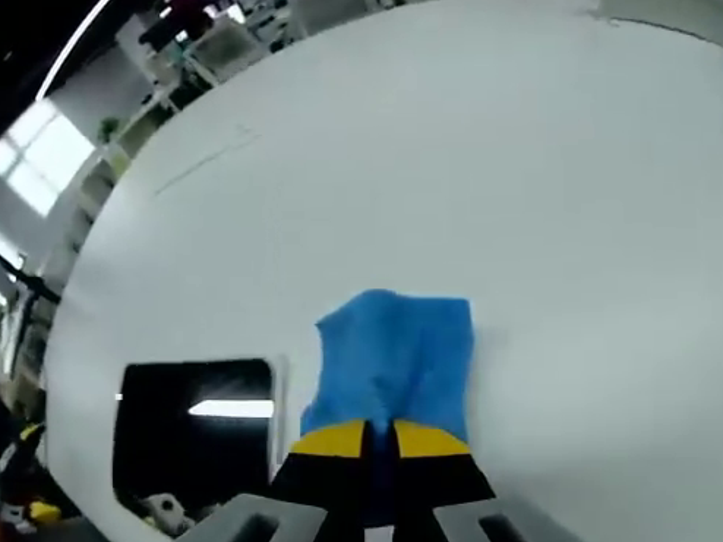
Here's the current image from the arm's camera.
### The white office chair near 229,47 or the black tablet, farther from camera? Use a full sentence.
Comparing the white office chair near 229,47 with the black tablet, the object at greater depth is the white office chair.

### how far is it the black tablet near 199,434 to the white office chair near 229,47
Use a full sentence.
The actual distance between the black tablet near 199,434 and the white office chair near 229,47 is close to 85.0 in.

